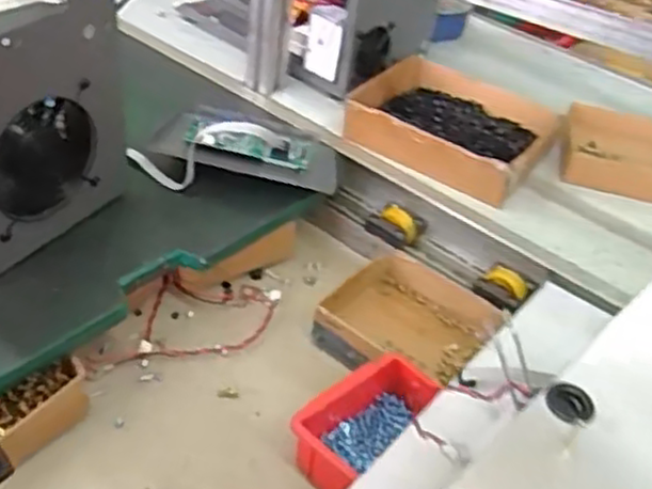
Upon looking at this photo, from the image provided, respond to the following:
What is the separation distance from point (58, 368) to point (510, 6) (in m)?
0.53

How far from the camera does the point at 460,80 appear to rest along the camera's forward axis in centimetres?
103.4

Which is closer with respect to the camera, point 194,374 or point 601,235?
point 194,374

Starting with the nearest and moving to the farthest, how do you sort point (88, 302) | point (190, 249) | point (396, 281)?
point (88, 302)
point (190, 249)
point (396, 281)

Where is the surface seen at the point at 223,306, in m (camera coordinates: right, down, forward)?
(-0.110, 0.067, 0.822)

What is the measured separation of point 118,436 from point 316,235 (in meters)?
0.36

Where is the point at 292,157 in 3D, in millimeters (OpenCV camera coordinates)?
(-37, -96, 845)

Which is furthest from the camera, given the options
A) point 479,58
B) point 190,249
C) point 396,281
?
point 479,58

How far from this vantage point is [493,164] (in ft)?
2.86

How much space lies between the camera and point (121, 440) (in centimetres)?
67.5

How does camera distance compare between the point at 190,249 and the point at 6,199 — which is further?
the point at 190,249

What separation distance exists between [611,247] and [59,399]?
600mm

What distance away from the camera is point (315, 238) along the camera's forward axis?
0.94 metres

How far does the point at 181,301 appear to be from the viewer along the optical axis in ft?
2.69

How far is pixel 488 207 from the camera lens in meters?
0.89

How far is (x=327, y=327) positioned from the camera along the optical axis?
0.77 metres

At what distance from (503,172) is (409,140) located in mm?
123

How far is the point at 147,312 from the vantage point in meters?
0.80

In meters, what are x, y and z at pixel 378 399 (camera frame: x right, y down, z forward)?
(0.050, 0.148, 0.728)

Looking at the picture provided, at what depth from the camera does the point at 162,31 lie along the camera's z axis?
117.9cm

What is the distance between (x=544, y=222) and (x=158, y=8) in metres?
0.69

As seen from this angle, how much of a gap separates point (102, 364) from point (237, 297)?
0.544 ft
